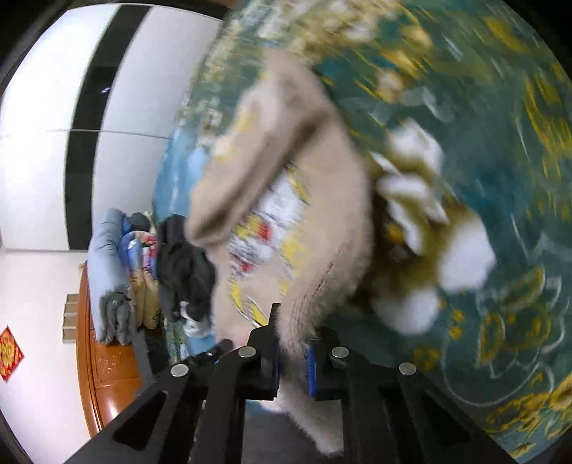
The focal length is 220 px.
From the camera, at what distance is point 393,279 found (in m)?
0.148

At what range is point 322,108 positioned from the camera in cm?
17.6

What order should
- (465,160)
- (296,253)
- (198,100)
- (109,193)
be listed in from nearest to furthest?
(465,160)
(296,253)
(198,100)
(109,193)

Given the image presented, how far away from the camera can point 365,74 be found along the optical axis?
15.2 centimetres

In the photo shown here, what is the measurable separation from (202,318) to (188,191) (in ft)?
1.228

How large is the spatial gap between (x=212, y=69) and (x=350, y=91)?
737mm

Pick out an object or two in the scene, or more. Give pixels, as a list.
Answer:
- wooden headboard (104, 374)

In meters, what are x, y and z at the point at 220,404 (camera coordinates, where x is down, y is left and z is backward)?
(0.046, 0.020, -0.051)

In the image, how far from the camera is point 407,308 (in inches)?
5.45

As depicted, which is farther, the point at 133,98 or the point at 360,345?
the point at 133,98

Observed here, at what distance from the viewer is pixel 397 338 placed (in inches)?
5.59

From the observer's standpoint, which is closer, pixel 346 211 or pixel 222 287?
pixel 346 211

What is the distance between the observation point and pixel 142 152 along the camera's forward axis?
48.71 inches

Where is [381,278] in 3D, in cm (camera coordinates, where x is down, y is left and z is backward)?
(2.2, -7.1, -15.6)

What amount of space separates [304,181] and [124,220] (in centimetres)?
141.2

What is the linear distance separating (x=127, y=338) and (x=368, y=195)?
128.6 cm

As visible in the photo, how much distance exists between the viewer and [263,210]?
0.254 m

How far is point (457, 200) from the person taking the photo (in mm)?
109
